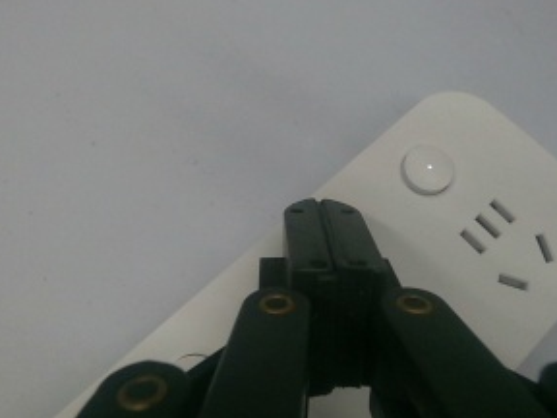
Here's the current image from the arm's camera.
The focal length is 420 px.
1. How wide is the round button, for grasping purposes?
1.4 centimeters.
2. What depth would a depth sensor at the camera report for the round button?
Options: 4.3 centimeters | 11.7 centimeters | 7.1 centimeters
11.7 centimeters
